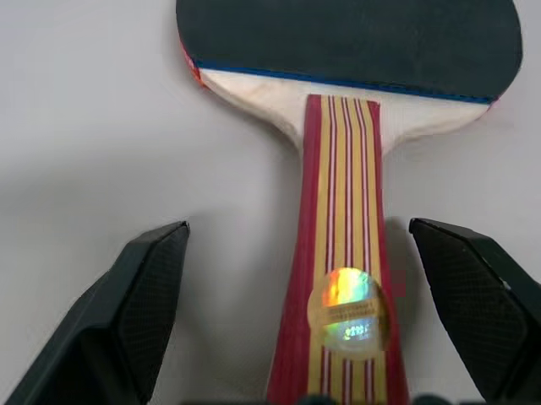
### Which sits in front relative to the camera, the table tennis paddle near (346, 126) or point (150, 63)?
table tennis paddle near (346, 126)

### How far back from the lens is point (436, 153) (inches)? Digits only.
5.3

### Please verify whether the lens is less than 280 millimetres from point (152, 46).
yes

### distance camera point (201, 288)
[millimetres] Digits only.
100

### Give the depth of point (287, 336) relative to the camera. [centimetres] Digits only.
7.6

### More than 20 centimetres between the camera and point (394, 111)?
no

